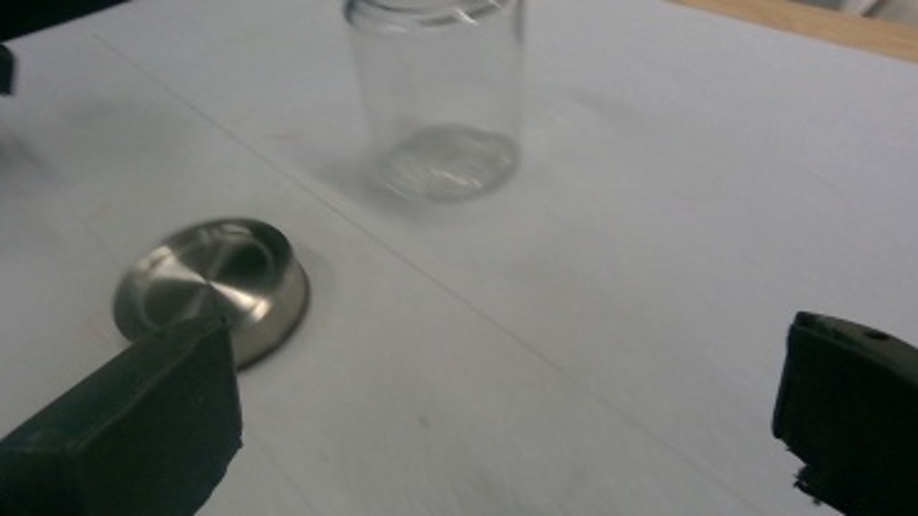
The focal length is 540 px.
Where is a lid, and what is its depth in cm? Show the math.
Location: (213, 290)
Endpoints: (132, 265), (306, 308)
Span in the image = sqrt((306 - 132)**2 + (308 - 265)**2) = 179 px
True span ~ 7.8 cm
Distance from the camera = focal length * true span / span in the image = 540 * 7.8 / 179 = 23.5 cm
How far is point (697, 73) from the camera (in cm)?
33.7
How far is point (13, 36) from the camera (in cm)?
47.0
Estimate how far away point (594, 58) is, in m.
0.359
